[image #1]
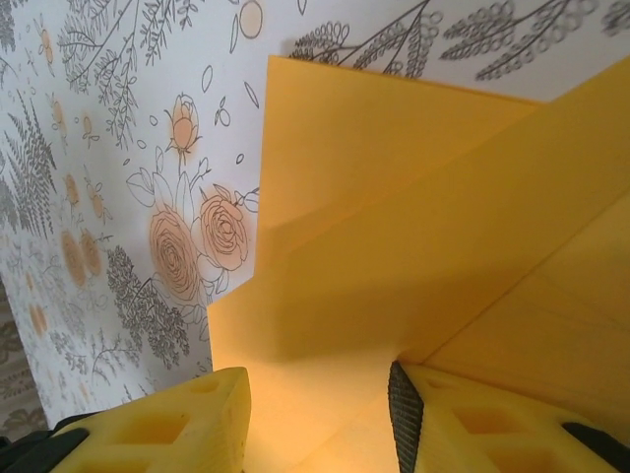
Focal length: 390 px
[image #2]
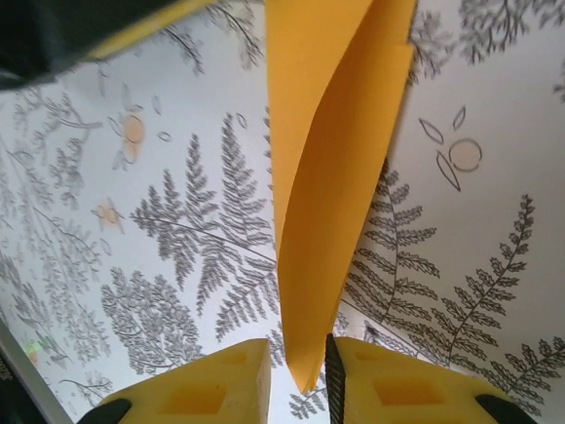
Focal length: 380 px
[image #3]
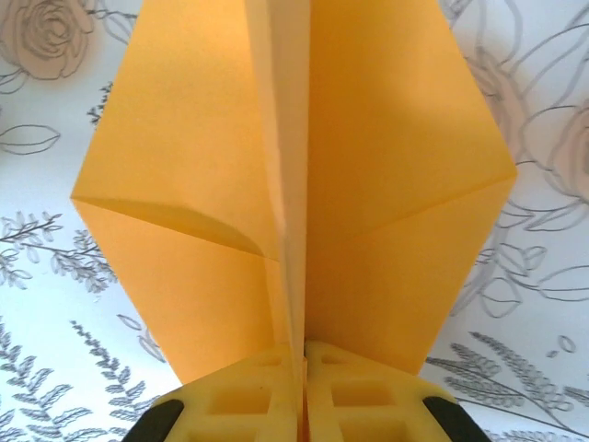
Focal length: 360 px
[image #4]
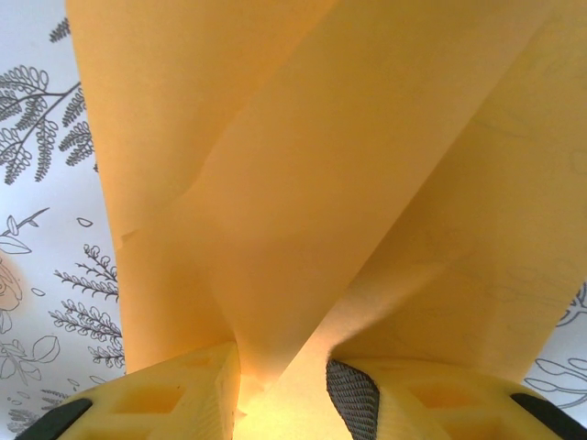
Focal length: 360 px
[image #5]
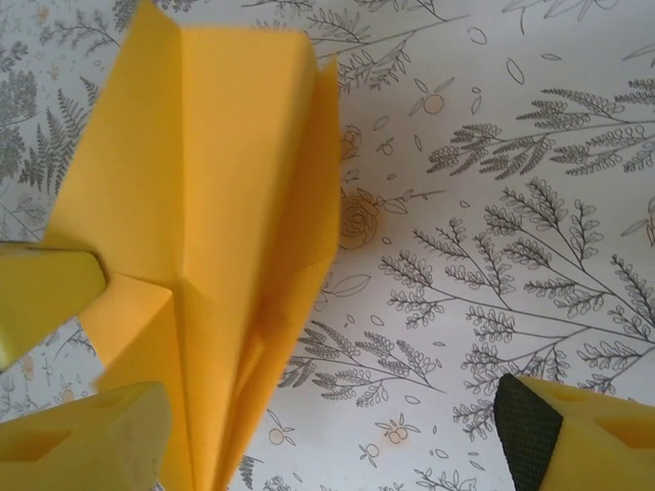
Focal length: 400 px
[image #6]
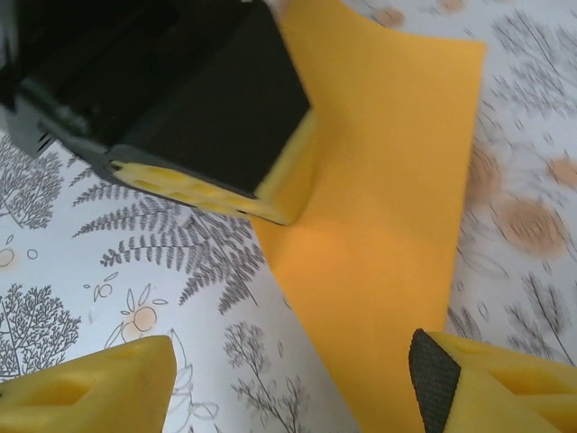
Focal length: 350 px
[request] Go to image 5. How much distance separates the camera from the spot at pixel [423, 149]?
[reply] 18.1 cm
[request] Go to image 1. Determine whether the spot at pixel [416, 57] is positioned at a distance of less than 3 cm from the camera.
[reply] no
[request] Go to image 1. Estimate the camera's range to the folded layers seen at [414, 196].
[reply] 7.4 cm
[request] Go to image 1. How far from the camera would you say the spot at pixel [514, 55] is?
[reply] 6.3 cm
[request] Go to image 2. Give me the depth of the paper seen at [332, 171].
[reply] 10.0 cm
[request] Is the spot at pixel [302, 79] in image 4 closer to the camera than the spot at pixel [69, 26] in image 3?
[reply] yes
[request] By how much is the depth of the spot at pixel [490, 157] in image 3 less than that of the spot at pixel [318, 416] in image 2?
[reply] 4.5 cm
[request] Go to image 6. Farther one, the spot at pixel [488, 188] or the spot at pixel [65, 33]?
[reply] the spot at pixel [488, 188]
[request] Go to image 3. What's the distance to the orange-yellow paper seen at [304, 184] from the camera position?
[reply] 8.6 cm
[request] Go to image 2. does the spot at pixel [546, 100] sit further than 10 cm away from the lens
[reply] no
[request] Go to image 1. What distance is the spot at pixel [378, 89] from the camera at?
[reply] 7.9 cm
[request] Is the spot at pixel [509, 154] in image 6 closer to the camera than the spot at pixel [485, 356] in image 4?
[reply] no
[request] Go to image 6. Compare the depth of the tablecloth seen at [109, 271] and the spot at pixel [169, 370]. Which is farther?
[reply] the tablecloth seen at [109, 271]
